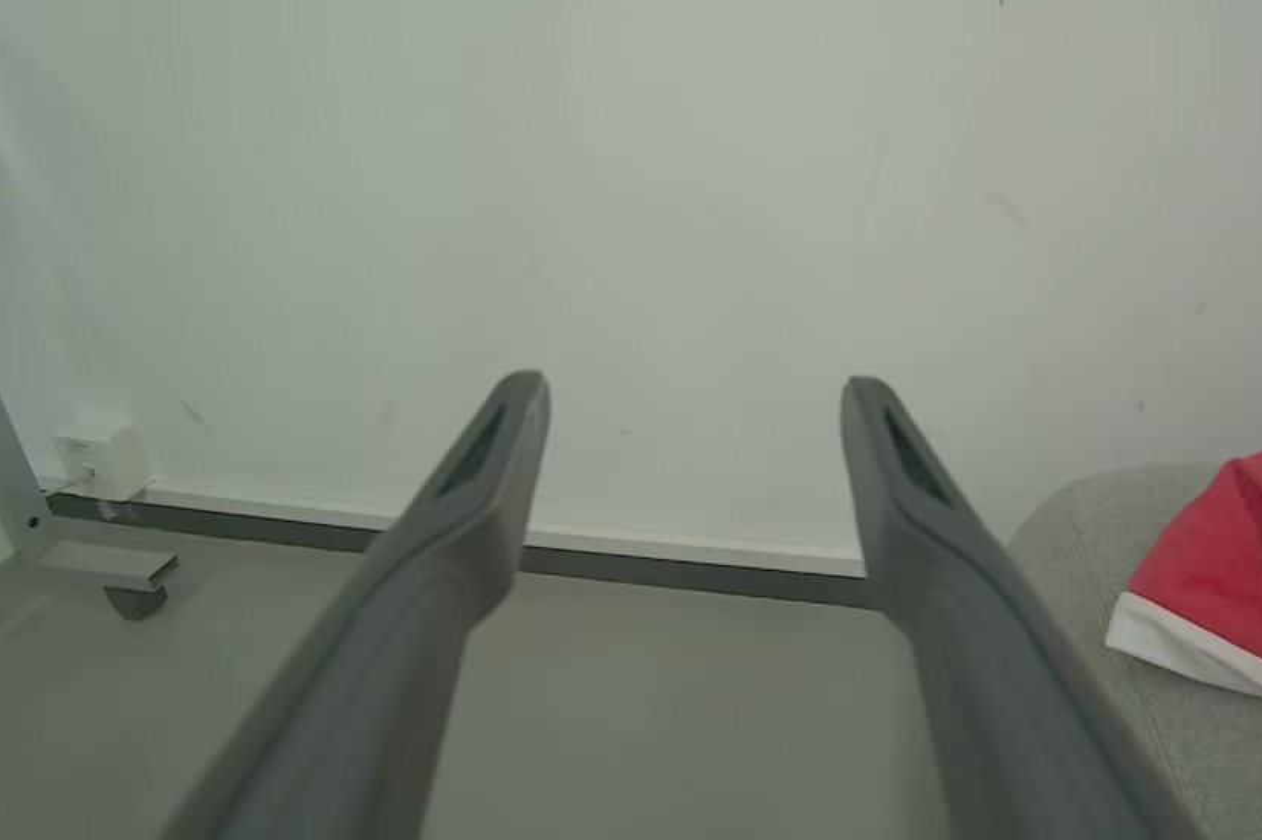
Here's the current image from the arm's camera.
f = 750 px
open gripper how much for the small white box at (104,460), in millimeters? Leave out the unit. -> 96
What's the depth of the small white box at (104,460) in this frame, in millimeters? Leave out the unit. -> 898
